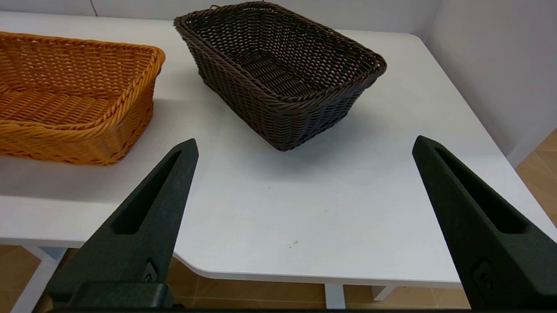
**Question:** Need depth of the spot at pixel (421, 229) from the camera. Use inches. Answer in JSON.
**Answer:** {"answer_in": 11.7}

**Question:** Tell me the distance between the camera and the spot at pixel (299, 81). Use inches. Answer in JSON.
**Answer:** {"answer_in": 19.2}

**Question:** If you stretched a string from the spot at pixel (317, 75) straight to the spot at pixel (380, 113), how long would it be, in inches? Answer in JSON.
**Answer:** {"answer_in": 4.8}

